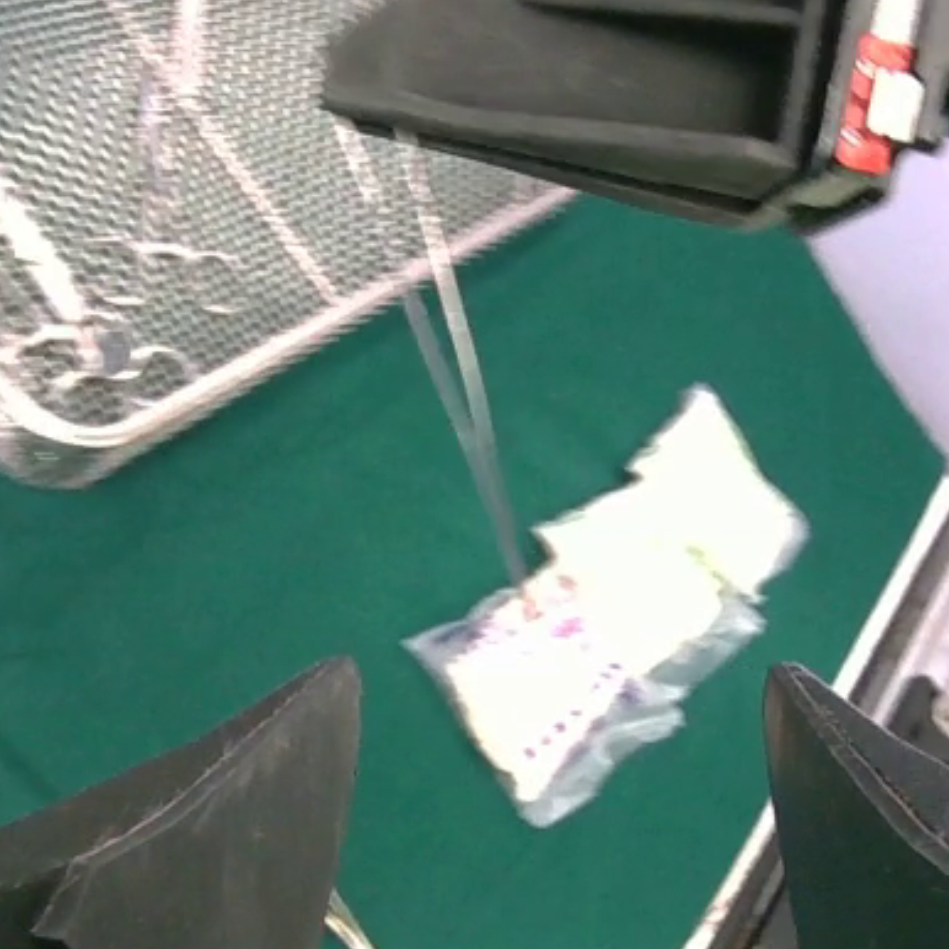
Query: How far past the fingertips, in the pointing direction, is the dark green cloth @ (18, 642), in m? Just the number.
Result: 0.110
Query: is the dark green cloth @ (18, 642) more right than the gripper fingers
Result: no
